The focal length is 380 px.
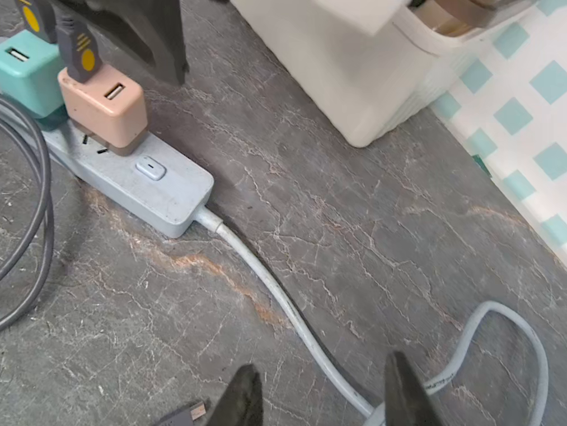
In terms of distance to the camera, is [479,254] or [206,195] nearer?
[206,195]

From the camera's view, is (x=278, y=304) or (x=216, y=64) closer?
(x=278, y=304)

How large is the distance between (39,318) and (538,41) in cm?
44.8

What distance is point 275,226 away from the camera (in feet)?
0.960

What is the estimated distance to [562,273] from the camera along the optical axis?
1.164ft

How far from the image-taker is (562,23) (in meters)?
0.309

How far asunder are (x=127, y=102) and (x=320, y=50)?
0.158 metres

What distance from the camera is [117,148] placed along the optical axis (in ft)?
0.801

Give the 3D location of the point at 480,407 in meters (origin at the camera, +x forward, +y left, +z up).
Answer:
(0.278, -0.147, -0.134)

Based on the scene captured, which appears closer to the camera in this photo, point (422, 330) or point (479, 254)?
point (422, 330)

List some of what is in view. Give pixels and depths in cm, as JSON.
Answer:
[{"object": "yellow-dotted plug", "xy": [82, 54], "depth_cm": 20.5}, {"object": "teal charger", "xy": [23, 76], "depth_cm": 21.2}]

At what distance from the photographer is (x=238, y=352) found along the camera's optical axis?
251mm

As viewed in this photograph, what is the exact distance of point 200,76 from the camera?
0.334 metres

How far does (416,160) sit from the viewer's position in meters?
0.363

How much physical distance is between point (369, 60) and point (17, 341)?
0.887 feet

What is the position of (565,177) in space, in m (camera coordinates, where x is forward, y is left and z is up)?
(0.365, -0.296, 0.035)

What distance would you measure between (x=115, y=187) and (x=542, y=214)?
427 millimetres

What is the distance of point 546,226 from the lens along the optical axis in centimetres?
40.3
